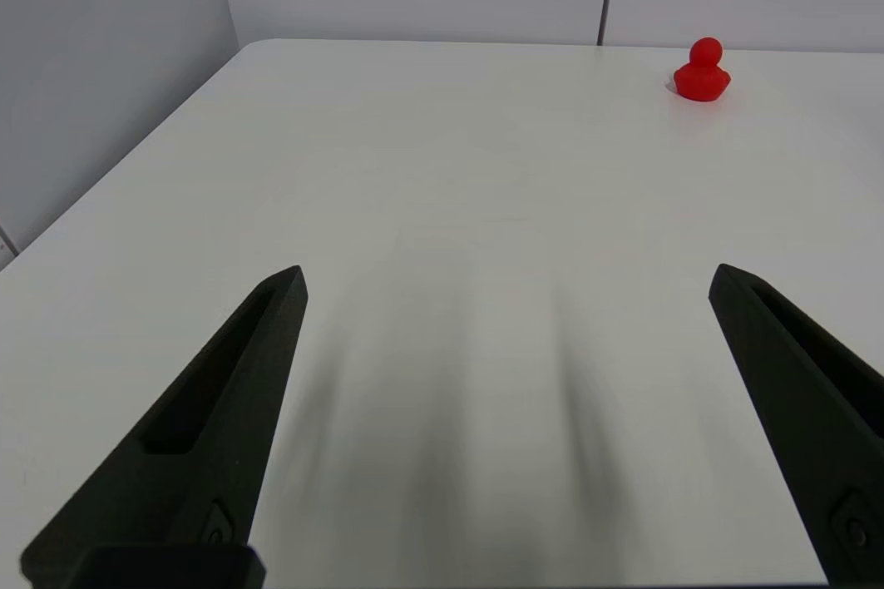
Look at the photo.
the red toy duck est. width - 0.04 meters
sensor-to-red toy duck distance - 0.45 meters
